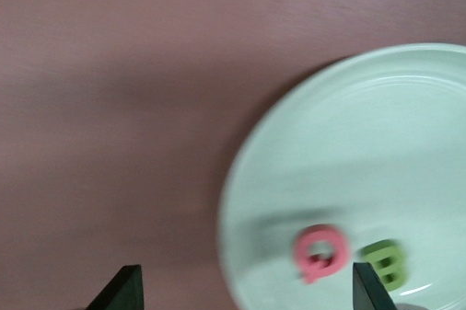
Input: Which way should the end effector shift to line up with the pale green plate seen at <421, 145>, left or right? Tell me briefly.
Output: I'd say right.
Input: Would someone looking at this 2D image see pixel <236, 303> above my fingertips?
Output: No.
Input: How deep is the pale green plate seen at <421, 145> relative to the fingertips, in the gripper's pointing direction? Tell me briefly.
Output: Approx. 0.042 m.
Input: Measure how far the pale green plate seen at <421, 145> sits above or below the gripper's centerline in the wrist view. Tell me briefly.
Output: That's 0.052 m up, gripper frame.
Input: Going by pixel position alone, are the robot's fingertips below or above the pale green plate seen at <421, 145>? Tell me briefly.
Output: In the 2D image, the robot's fingertips are below the pale green plate seen at <421, 145>.
